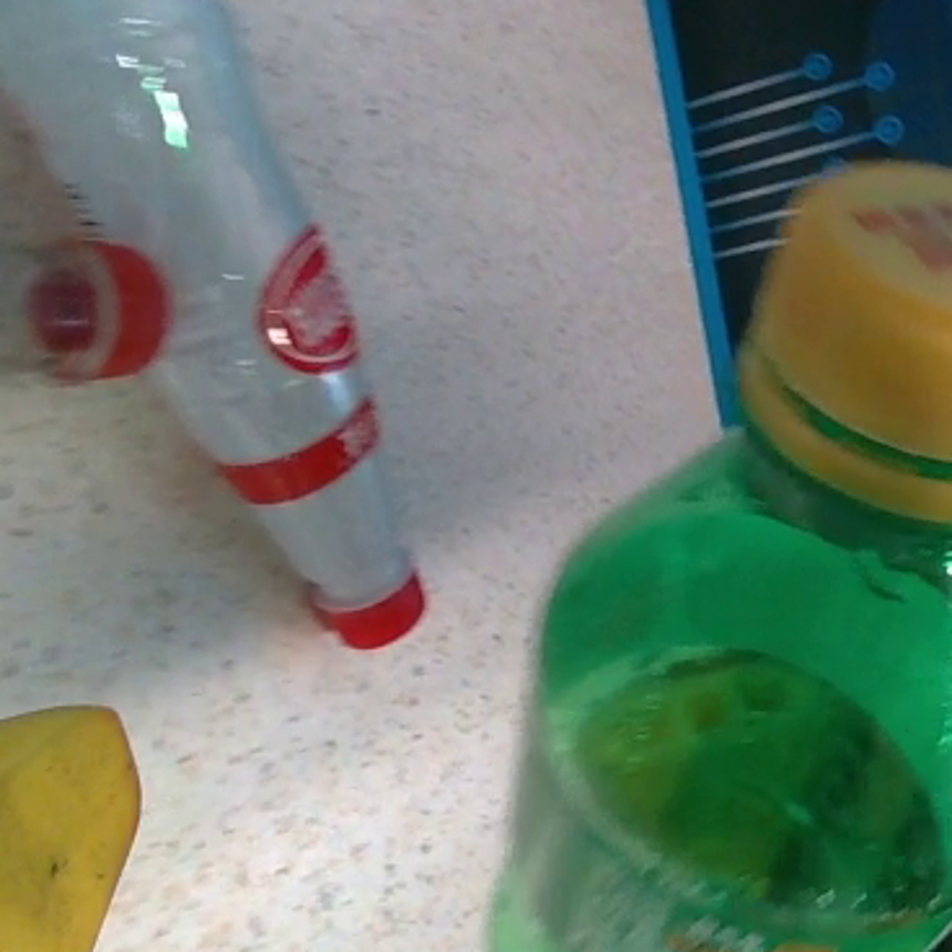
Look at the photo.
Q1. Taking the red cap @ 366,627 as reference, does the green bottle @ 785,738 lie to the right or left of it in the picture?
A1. right

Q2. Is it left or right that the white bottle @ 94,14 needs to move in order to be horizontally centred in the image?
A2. right

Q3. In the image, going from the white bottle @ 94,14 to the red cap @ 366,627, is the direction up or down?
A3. down

